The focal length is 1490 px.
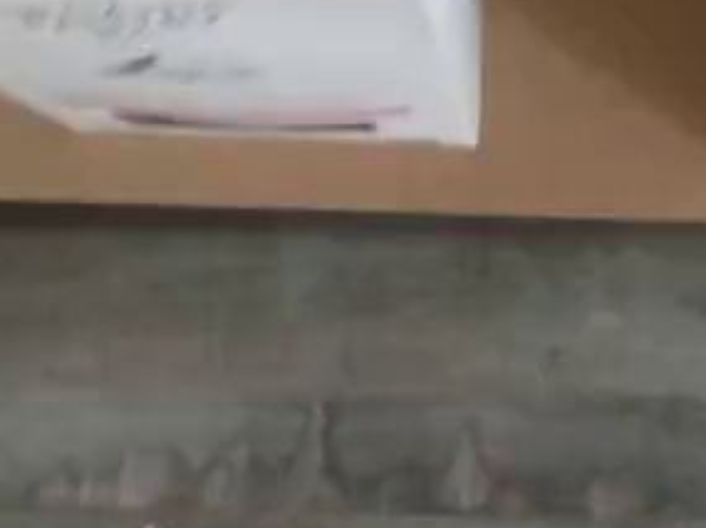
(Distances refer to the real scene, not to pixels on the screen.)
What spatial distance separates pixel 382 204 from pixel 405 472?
10.4 cm

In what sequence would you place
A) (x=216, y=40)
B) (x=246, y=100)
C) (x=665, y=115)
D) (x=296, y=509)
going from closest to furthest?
(x=216, y=40) → (x=246, y=100) → (x=665, y=115) → (x=296, y=509)

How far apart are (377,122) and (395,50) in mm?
81

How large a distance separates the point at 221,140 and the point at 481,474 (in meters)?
0.143

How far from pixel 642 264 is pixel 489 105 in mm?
95

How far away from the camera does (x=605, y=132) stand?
430mm

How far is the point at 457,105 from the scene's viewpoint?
375 millimetres

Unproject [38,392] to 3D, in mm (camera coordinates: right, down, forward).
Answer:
(-105, 43, 518)

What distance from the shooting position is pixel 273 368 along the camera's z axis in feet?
1.666

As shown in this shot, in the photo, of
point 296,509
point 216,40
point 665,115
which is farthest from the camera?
point 296,509

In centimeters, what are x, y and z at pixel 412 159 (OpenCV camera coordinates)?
(1.7, -3.0, 43.6)

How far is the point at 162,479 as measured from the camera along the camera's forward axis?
20.01 inches

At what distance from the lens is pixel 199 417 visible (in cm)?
50.9

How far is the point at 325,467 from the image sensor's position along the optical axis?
50.1cm

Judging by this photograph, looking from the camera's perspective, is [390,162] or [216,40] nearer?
[216,40]

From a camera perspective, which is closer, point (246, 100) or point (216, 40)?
point (216, 40)

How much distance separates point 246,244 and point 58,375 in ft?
0.253

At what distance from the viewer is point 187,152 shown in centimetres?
44.6

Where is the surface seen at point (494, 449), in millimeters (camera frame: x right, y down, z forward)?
(47, 62, 494)

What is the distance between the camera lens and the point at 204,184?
44.8cm

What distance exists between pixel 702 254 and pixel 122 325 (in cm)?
19.8

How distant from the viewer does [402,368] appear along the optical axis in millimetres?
502

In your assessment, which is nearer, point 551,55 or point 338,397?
point 551,55
